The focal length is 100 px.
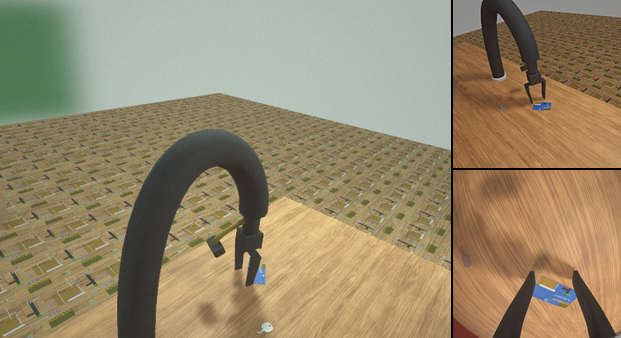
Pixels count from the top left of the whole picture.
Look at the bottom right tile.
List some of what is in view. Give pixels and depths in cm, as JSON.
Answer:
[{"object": "card", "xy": [554, 292], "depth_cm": 17.0}, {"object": "key", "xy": [465, 259], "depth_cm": 16.3}]

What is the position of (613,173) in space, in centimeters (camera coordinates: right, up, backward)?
(10.8, 12.5, -8.0)

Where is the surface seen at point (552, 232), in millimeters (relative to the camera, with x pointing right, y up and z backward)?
(20, 30, -130)

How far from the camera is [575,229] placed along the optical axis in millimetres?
124

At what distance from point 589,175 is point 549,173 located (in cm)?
5.4

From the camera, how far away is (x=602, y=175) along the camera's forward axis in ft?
0.283

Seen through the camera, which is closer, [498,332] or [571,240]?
[498,332]

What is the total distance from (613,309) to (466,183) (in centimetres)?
44.6

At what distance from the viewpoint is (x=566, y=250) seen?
138 millimetres

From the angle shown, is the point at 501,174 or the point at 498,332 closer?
the point at 498,332

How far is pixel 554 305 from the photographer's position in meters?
0.185

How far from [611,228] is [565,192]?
8.7 cm

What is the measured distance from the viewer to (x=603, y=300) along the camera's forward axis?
0.172m

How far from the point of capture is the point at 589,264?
14.1 centimetres

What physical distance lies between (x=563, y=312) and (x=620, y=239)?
0.631 feet

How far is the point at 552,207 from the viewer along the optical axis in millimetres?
118

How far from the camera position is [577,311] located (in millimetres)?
190
